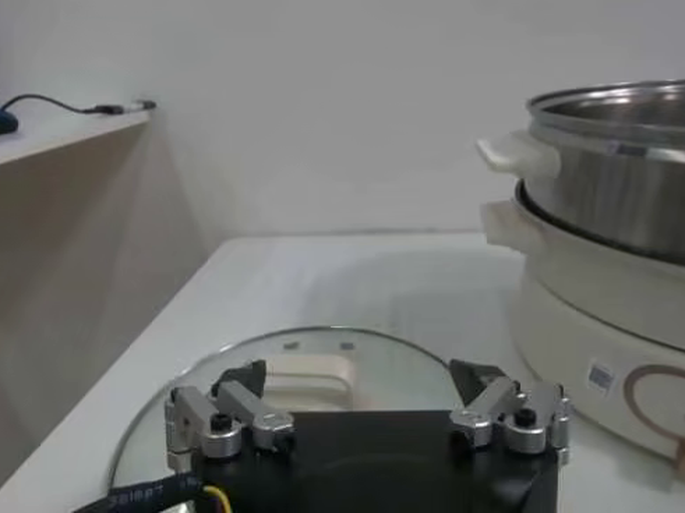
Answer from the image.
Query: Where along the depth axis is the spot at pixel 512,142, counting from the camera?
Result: 34.0 centimetres
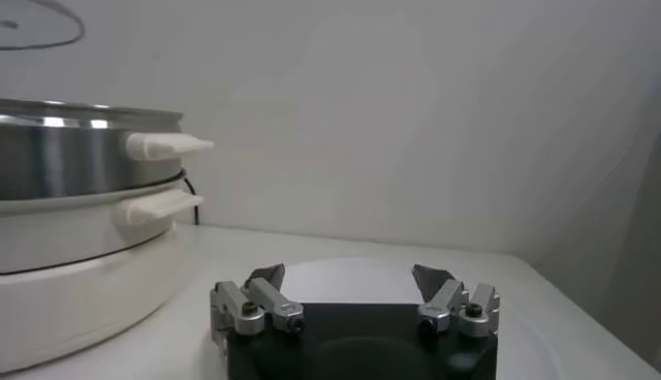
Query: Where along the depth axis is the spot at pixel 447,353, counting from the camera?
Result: 13.0 centimetres
